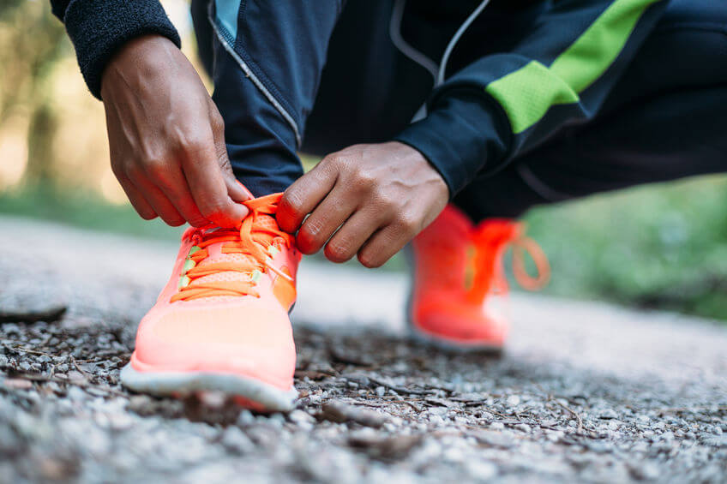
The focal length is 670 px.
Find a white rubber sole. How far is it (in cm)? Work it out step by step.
Location: (208, 384)
Endpoints: (121, 375), (296, 397)
Apparent size = sqrt((296 - 121)^2 + (397 - 375)^2) = 176 px
True size ≈ 9.5 cm
Distance from the camera = focal length * true size / apparent size = 670 * 9.5 / 176 = 36.2 cm
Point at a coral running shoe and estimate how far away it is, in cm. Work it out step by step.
Location: (224, 317)
Endpoints: (189, 392), (280, 194)
Apparent size = sqrt((280 - 189)^2 + (392 - 194)^2) = 218 px
True size ≈ 13.1 cm
Distance from the camera = focal length * true size / apparent size = 670 * 13.1 / 218 = 40.3 cm
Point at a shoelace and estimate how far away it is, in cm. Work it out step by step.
Location: (233, 243)
Endpoints: (171, 301), (279, 199)
Apparent size = sqrt((279 - 171)^2 + (301 - 199)^2) = 149 px
True size ≈ 9.8 cm
Distance from the camera = focal length * true size / apparent size = 670 * 9.8 / 149 = 44.1 cm
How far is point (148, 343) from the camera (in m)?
0.386
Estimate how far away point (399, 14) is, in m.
0.578
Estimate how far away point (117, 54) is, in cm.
41.4
